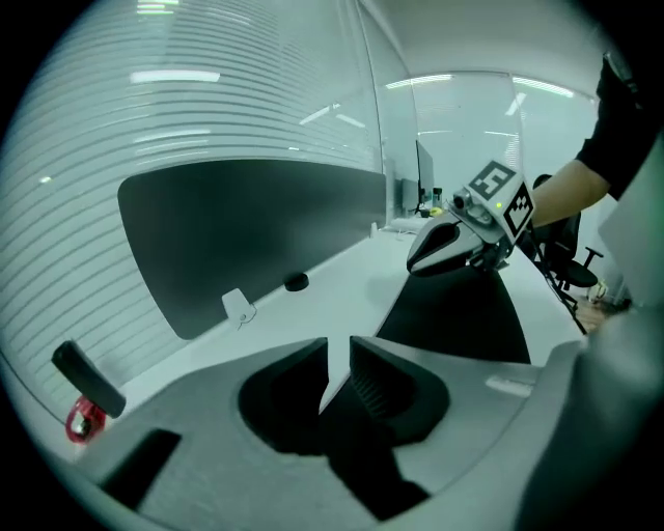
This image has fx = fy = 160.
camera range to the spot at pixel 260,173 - 22 centimeters.
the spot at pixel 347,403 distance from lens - 12 centimeters.
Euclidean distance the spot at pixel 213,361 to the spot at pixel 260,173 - 30 centimeters.
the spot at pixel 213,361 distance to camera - 16 centimeters.
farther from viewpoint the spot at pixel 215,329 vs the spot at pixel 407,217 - The spot at pixel 407,217.
